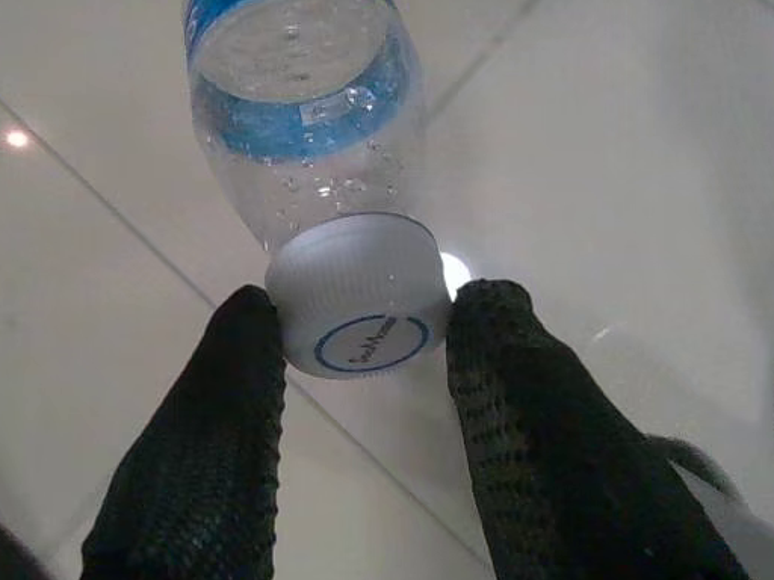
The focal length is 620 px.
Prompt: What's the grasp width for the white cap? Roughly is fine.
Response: 28 millimetres

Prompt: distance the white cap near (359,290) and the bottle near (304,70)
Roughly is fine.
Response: 53 millimetres

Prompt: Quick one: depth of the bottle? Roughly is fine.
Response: 124 millimetres

